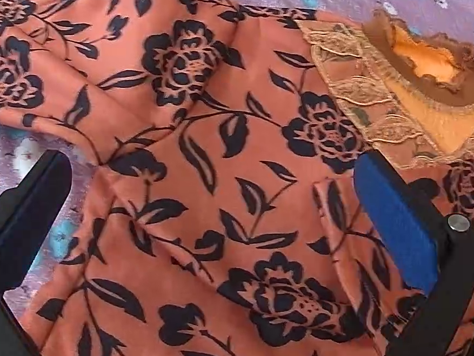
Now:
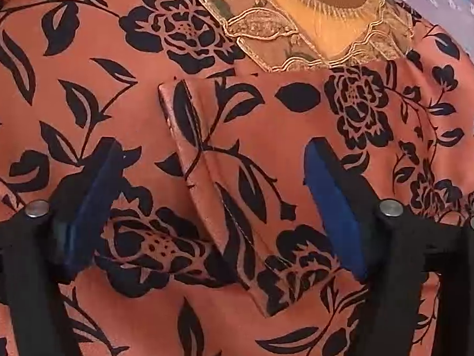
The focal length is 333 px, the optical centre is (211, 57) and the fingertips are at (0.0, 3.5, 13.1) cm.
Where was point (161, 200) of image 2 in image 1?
[310, 272]
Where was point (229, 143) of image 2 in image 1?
[367, 229]
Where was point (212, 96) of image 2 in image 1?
[354, 191]
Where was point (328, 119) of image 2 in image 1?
[444, 207]
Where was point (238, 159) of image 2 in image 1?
[372, 241]
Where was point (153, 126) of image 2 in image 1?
[308, 215]
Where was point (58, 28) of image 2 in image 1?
[232, 135]
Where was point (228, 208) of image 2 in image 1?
[363, 278]
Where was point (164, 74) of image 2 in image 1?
[318, 175]
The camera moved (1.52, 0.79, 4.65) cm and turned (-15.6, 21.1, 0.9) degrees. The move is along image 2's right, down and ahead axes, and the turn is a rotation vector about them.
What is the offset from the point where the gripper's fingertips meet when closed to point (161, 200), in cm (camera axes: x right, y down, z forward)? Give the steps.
In image 1: (310, 272)
Lens distortion: too large to triangulate
Depth by eye ≈ 13.7 cm
Right of the camera ≈ -2.2 cm
Down from the camera ≈ 6.3 cm
Offset = (right, down, depth) - fingertips = (-2.2, 6.3, 13.7) - (0.0, 3.5, 13.1) = (-2.2, 2.8, 0.6) cm
If I closed now, would that point be between the fingertips? no
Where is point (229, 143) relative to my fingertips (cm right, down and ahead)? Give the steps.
In image 1: (367, 229)
Lens distortion: too large to triangulate
Depth by eye ≈ 15.4 cm
Right of the camera = (x - centre x) × depth / focal length = (229 - 211) × 15.4 / 333 = 0.8 cm
Down from the camera = (y - centre y) × depth / focal length = (143 - 57) × 15.4 / 333 = 4.0 cm
Offset = (right, down, depth) - fingertips = (0.8, 4.0, 15.4) - (0.0, 3.5, 13.1) = (0.8, 0.5, 2.3) cm
If I closed now, would that point be between the fingertips? no
